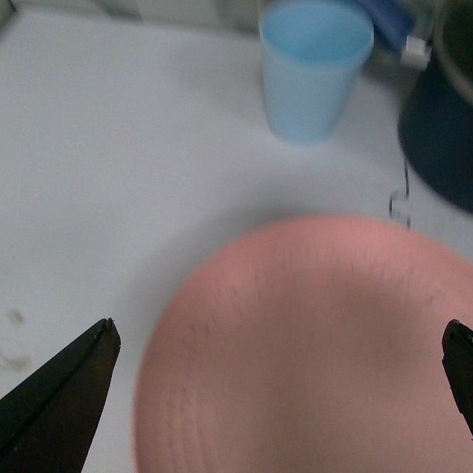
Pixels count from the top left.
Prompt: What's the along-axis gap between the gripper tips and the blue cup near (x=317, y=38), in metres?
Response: 0.255 m.

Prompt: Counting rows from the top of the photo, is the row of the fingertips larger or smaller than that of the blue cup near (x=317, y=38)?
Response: Larger.

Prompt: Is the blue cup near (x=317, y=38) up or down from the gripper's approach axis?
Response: Up.

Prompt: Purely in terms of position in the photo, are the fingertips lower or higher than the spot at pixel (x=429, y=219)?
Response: Lower.

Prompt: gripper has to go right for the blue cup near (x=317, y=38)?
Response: Yes.

